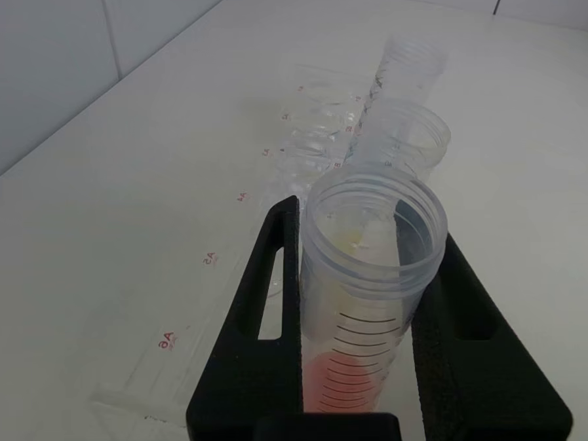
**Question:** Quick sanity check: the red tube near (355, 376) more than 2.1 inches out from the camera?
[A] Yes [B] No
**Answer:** A

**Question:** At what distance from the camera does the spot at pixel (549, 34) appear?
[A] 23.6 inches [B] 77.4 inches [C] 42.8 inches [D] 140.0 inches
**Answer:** A

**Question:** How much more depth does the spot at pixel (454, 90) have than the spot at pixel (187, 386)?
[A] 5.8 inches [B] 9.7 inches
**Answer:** B

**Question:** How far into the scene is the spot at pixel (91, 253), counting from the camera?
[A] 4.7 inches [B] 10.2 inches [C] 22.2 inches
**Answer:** B

